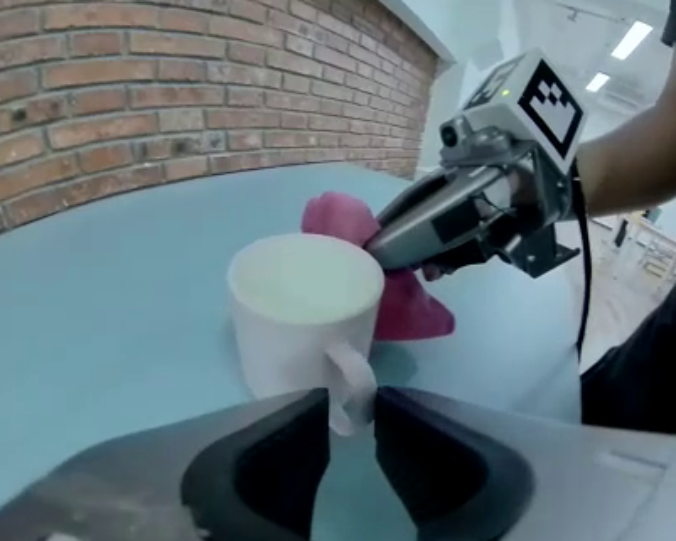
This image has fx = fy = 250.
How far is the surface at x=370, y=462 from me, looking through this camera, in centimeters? 12.7 cm from the camera.
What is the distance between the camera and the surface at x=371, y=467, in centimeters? I'd say 12.4 cm.
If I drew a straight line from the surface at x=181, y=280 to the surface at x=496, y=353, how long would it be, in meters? Roughly 0.320 m in a straight line.
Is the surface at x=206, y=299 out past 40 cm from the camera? nope
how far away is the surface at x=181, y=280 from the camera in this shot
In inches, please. Roughly 9.7 in from the viewpoint.
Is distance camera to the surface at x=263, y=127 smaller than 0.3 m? nope
